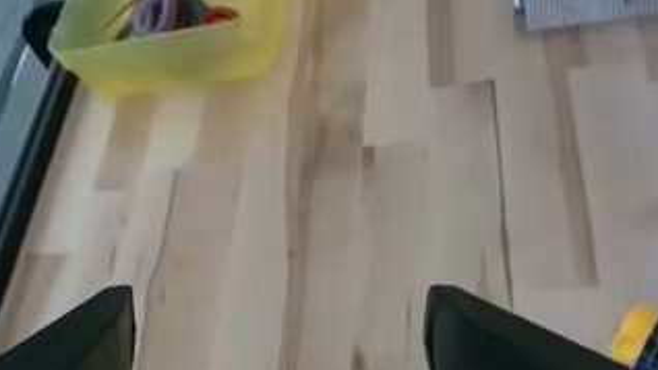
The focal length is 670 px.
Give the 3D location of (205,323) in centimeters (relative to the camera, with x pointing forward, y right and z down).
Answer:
(42.6, -8.0, 9.0)

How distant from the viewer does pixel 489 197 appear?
1.399 ft

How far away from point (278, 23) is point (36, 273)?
27.8cm

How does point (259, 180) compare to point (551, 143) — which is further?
point (259, 180)

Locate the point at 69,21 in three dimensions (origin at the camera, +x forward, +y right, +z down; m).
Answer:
(0.550, -0.223, -0.141)

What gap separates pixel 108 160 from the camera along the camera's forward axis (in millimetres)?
534

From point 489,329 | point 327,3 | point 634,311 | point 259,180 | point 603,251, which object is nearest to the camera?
point 489,329

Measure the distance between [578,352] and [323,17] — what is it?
19.58 inches

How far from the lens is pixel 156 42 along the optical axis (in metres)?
0.50

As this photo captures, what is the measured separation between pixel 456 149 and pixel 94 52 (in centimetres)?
28.8

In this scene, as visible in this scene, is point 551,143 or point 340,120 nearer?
point 551,143

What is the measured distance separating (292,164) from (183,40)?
13.0 cm

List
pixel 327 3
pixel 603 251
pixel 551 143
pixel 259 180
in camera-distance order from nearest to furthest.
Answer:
pixel 603 251 < pixel 551 143 < pixel 259 180 < pixel 327 3

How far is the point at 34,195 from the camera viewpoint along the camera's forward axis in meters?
0.53

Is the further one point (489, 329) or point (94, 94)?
point (94, 94)

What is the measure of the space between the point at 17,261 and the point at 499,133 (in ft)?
1.20

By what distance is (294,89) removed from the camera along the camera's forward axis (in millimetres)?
521

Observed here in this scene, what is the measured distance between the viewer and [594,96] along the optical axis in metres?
0.45

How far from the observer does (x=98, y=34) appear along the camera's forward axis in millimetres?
585

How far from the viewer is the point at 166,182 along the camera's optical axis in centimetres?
50.2

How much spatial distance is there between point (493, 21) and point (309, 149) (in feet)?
0.53

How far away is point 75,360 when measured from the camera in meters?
0.07

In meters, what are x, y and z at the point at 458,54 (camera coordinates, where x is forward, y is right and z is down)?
(0.497, 0.089, -0.092)
